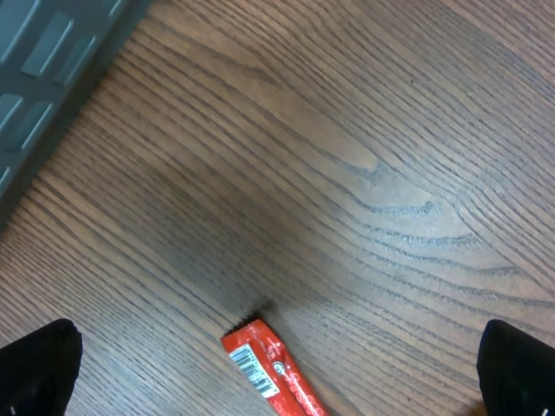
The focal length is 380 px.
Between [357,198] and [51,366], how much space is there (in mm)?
169

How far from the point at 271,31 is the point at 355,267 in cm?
14.2

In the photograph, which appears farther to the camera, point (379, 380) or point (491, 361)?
point (379, 380)

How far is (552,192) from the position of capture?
0.690 feet

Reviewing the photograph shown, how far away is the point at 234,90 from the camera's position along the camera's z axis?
0.698 feet

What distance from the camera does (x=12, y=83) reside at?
0.457 feet

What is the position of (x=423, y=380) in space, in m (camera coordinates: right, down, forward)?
(0.087, 0.103, 0.222)

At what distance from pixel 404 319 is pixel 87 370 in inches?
7.71

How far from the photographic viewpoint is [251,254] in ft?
0.722

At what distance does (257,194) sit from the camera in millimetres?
217

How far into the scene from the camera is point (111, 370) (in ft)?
0.754

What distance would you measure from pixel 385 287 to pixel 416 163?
0.073m

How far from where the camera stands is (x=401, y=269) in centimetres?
21.7

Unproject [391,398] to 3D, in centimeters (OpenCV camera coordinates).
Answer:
(6.8, 11.4, 22.4)

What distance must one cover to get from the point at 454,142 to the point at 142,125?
17.8cm

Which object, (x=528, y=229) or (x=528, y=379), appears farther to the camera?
(x=528, y=229)

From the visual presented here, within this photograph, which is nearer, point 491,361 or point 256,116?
point 491,361

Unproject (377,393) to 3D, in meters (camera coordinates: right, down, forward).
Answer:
(0.060, 0.111, 0.224)

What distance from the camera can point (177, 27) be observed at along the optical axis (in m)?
0.211

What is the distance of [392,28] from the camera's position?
8.13 inches

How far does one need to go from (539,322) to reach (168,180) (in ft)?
0.758
